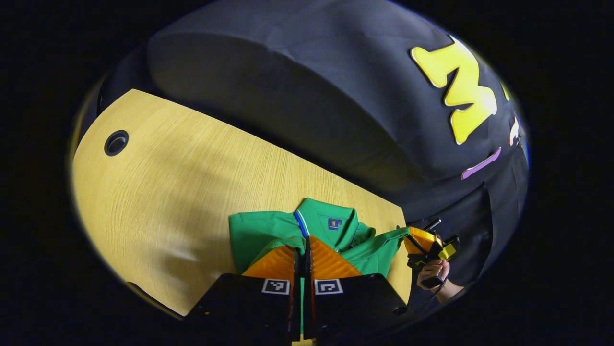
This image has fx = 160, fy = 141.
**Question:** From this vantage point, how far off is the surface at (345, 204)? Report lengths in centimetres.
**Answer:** Somewhere near 33.6cm.

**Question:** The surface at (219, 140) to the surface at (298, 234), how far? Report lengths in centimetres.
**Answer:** Around 21.4cm, point to point.

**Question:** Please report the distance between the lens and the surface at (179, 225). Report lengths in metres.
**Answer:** Around 0.124m.

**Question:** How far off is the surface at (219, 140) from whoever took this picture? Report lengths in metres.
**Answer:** Somewhere near 0.220m.

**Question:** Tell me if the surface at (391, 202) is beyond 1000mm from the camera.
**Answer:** no

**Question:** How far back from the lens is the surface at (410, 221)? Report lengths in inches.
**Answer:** 30.0in.

